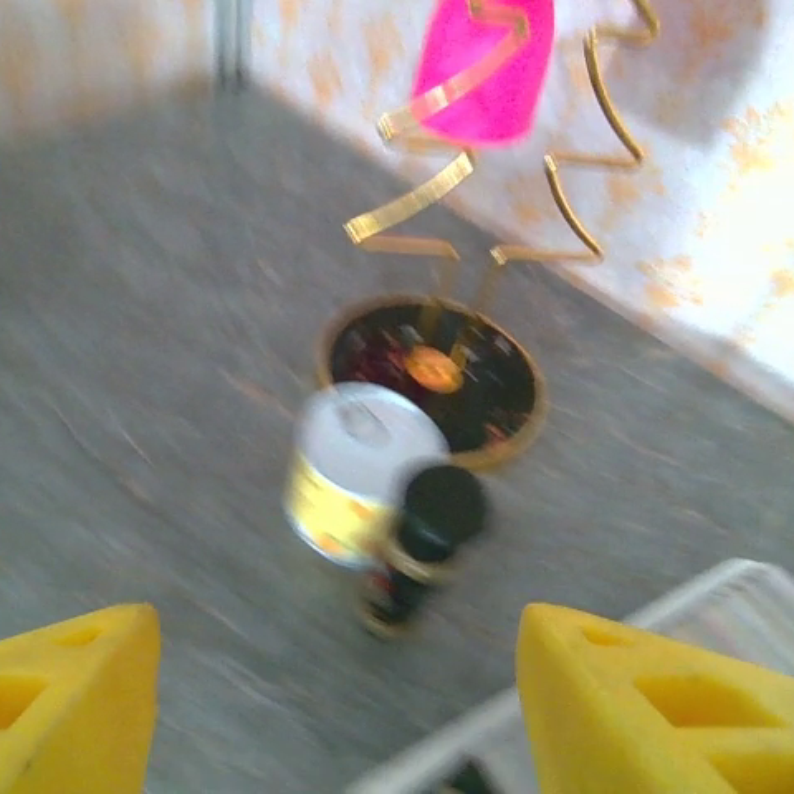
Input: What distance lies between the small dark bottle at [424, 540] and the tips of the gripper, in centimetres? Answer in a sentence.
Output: The small dark bottle at [424, 540] is located 17.4 cm from the end effector's fingertips.
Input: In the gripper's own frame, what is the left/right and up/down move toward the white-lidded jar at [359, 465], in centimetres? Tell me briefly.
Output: Shift 1.0 cm right and 10.4 cm down.
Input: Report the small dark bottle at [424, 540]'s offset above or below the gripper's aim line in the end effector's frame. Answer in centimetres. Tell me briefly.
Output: You'd move 9.6 cm down.
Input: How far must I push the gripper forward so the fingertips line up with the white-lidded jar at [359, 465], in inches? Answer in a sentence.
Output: Only counting the approach direction, the white-lidded jar at [359, 465] is forward of the fingertip plane by 8.2 in.
